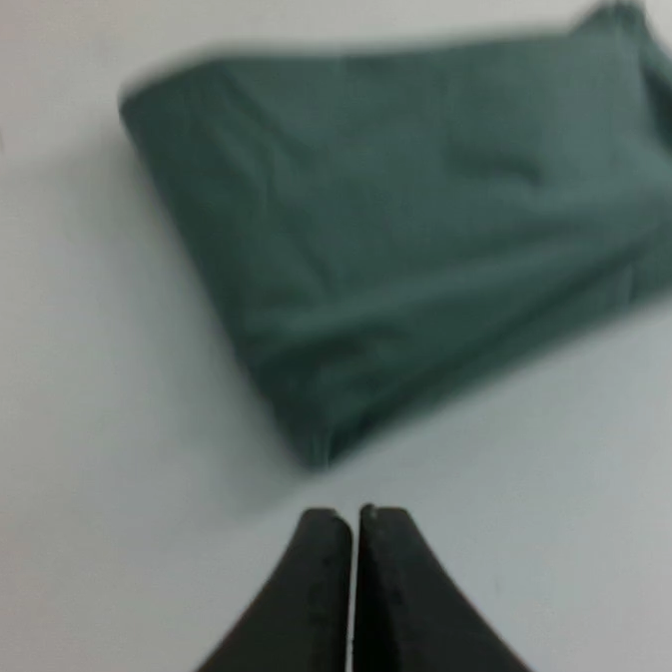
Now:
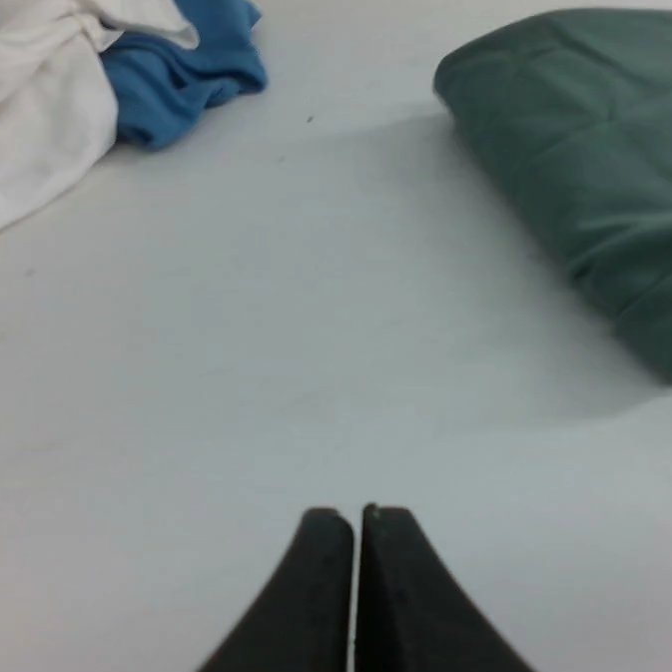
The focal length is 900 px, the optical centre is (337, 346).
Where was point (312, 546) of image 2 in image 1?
on the gripper
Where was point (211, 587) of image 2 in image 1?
out of view
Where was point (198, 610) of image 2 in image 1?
out of view
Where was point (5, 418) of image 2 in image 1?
out of view
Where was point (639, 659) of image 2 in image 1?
out of view
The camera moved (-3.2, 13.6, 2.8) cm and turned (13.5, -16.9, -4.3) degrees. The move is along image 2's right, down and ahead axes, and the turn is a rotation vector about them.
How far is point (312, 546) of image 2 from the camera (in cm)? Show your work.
Match in image 1: it moves with the camera, so can't triangulate
Estimated depth ≈ 10.3 cm
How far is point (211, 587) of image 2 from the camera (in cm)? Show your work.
Match in image 1: out of view, so can't triangulate
Estimated depth ≈ 31.6 cm
